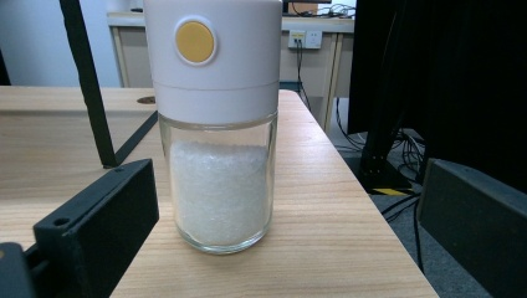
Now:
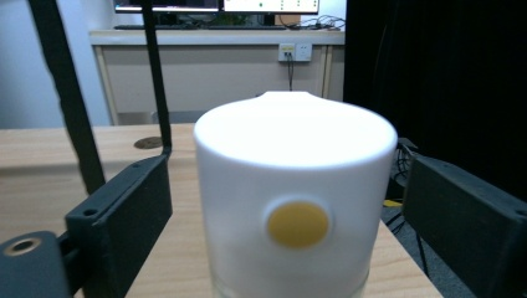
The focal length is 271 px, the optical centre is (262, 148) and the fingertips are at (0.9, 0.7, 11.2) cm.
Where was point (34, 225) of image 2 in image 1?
[45, 145]
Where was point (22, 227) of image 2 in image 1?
[36, 146]
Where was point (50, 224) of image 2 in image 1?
[58, 145]
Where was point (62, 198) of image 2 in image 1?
[70, 131]
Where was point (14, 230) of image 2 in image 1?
[29, 147]
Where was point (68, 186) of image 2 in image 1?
[77, 124]
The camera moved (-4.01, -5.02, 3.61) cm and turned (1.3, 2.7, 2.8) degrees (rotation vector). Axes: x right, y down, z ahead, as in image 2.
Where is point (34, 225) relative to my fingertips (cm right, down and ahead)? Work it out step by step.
Same point in image 1: (45, 145)
Lens distortion: small
Corrected for the turn = (45, 145) rotated by (-1.3, -2.7, -2.8) degrees = (23, 163)
Disparity in y = 163 - 225 = -62 px
Pixels from centre = 163 - 148 = 15 px
Depth = (focal length * move down - pixels from centre * move ahead) / disparity = (271 * (-5.02) - 15 * 3.61) / (-62) = (-1360.42 - 54.15) / (-62) = -1414.57 / (-62) = 22.8 cm
Right of the camera: about -19.5 cm
Down from the camera: about 6.5 cm
Offset = (right, down, depth) - fingertips = (-19.5, 6.5, 22.8) - (0.9, 0.7, 11.2) = (-20.4, 5.8, 11.6) cm
If I closed now, would that point be between the fingertips? no
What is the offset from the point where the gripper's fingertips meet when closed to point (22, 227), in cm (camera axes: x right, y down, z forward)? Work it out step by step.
Same point in image 1: (36, 146)
Lens distortion: small
Corrected for the turn = (36, 146) rotated by (-1.3, -2.7, -2.8) degrees = (14, 164)
Disparity in y = 164 - 227 = -63 px
Pixels from centre = 164 - 148 = 16 px
Depth = (focal length * move down - pixels from centre * move ahead) / disparity = (271 * (-5.02) - 16 * 3.61) / (-63) = (-1360.42 - 57.76) / (-63) = -1418.18 / (-63) = 22.5 cm
Right of the camera: about -20.1 cm
Down from the camera: about 6.6 cm
Offset = (right, down, depth) - fingertips = (-20.1, 6.6, 22.5) - (0.9, 0.7, 11.2) = (-21.0, 5.9, 11.3) cm
If I closed now, would that point be between the fingertips? no
